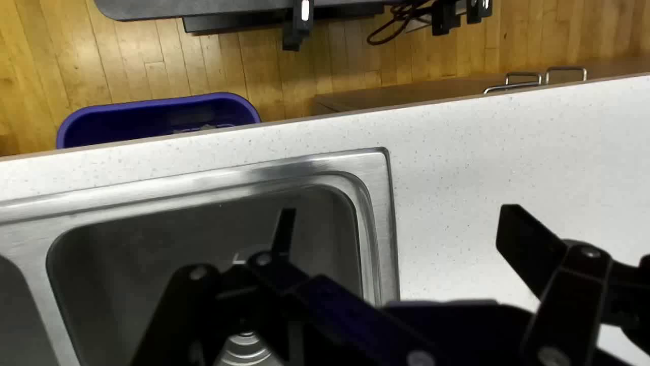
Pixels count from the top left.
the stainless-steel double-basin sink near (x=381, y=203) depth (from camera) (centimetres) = 46.9
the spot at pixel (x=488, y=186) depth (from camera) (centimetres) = 49.8
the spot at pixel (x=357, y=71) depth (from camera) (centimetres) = 130.3
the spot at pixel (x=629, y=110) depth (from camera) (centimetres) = 51.3
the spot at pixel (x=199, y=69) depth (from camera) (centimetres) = 119.2
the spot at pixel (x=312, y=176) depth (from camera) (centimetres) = 44.4
